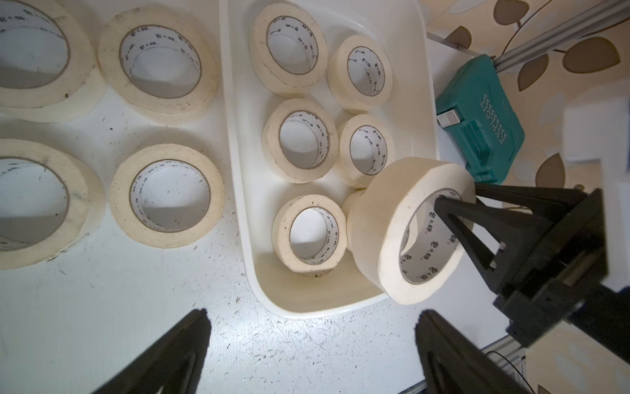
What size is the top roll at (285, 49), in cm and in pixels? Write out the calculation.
True span ~ 12.0 cm
Edges: (260, 79), (313, 19)
Span in pixels = sqrt((313 - 260)**2 + (79 - 19)**2) = 80 px
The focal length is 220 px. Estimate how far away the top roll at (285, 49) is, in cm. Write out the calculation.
Distance = focal length * true span / span in pixels = 220 * 12.0 / 80 = 33.0 cm
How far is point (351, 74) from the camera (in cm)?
39.8
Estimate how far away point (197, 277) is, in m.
0.292
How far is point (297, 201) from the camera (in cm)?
31.3
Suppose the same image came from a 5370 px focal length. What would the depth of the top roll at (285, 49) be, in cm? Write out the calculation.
Distance = focal length * true span / span in pixels = 5370 * 12.0 / 80 = 805.5 cm
